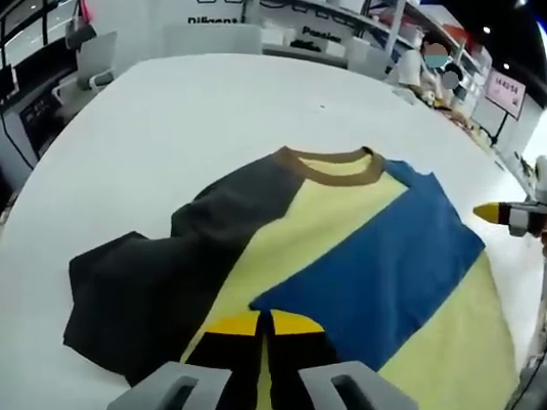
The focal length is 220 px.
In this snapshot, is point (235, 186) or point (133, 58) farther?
point (133, 58)

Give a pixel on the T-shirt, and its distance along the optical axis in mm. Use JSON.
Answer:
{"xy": [336, 269], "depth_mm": 147}

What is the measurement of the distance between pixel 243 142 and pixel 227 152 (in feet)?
0.095

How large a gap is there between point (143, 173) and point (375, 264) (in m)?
0.226

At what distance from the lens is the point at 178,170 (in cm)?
19.6

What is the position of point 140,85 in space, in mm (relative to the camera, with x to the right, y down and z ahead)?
(-300, -284, 377)

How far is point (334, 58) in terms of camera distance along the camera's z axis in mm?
1735

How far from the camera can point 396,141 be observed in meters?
0.346

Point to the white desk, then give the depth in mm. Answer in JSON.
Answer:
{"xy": [184, 124], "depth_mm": 259}

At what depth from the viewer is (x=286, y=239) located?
15.6 centimetres

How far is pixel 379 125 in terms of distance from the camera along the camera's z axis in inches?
15.11

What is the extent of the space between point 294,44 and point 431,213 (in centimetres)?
212.9

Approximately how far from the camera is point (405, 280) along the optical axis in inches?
5.84

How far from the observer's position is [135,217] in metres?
0.152

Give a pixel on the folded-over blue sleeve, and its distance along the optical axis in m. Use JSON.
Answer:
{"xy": [377, 273], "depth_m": 0.147}

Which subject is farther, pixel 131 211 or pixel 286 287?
pixel 131 211

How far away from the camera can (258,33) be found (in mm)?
751

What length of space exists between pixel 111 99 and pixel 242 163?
0.365 m

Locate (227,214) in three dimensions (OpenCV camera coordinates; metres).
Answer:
(-0.033, 0.006, 0.152)

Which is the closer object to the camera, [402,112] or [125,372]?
[125,372]
